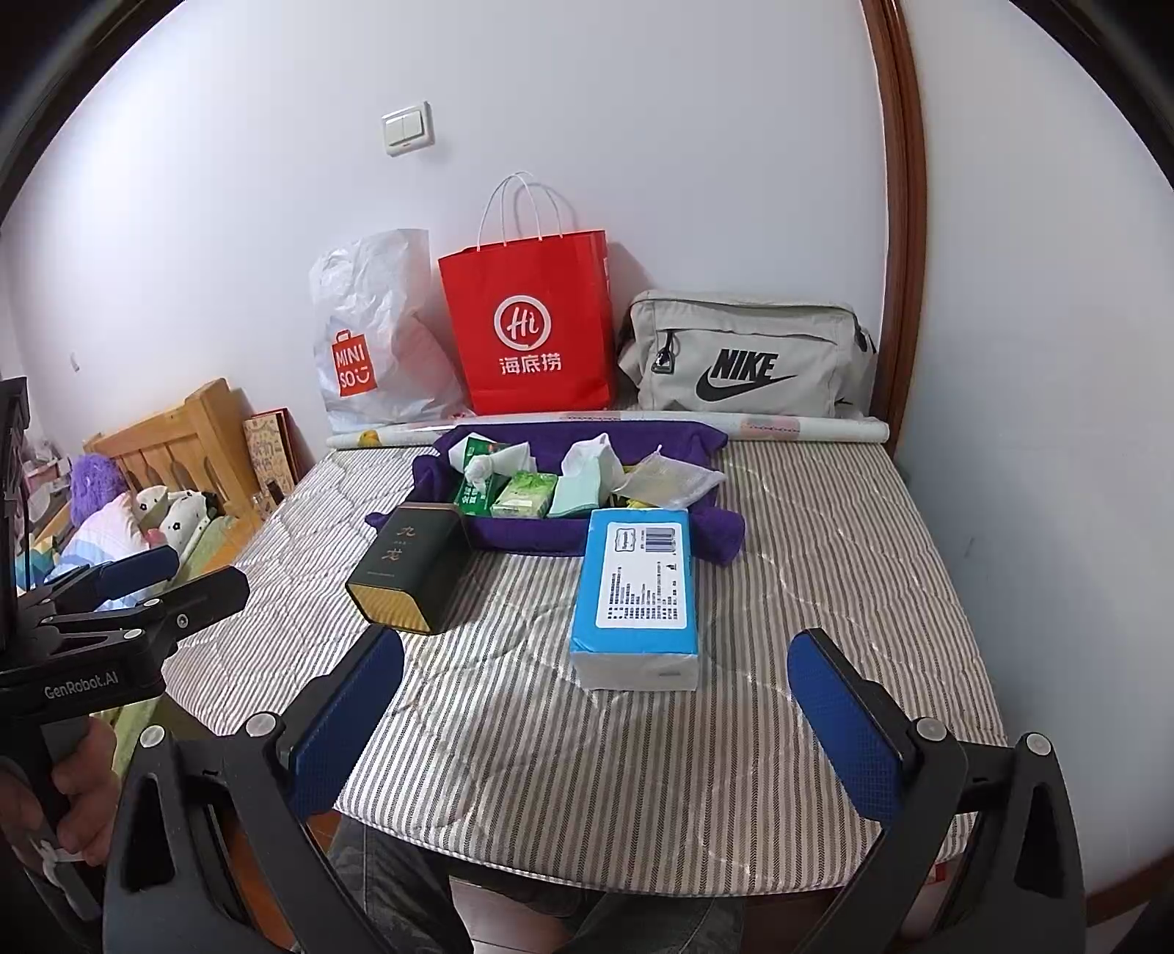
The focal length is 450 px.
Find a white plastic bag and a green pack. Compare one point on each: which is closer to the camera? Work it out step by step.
White plastic bag: pixel (375, 337), depth ≈ 58.3 cm
Green pack: pixel (525, 494), depth ≈ 49.6 cm
Depths: 49.6 < 58.3
Answer: green pack
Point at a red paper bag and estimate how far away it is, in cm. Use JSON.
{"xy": [533, 322], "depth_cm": 60.7}
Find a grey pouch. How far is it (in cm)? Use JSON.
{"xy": [749, 351], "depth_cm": 56.7}
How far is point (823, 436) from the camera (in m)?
0.567
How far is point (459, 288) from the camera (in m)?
0.586
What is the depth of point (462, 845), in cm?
23.4
